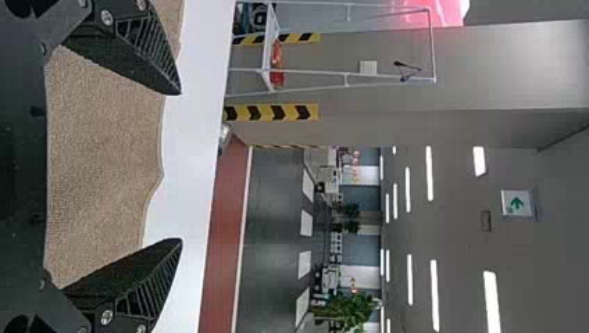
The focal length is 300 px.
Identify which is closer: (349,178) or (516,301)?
(516,301)

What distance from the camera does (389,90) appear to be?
2.160 metres

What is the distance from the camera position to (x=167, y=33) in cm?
39.0

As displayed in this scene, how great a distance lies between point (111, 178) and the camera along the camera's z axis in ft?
1.011

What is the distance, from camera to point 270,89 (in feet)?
7.255

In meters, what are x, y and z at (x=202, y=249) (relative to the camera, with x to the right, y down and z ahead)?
(-0.161, 0.140, 0.500)

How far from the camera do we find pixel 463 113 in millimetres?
2077

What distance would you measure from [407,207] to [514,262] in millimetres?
5799

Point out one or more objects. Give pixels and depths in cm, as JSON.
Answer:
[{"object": "towel", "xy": [104, 160], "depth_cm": 29.8}]

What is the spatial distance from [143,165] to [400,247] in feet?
32.783

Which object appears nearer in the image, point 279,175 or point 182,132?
point 182,132

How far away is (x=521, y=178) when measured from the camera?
2.930 meters

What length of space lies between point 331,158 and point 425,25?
627.3 centimetres

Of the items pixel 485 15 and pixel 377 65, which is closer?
pixel 377 65

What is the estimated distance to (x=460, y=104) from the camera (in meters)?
2.046

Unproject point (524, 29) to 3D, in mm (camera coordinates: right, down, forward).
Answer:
(1598, -962, 2119)

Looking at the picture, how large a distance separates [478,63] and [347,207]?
487.28 inches

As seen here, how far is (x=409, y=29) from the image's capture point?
7.467 feet
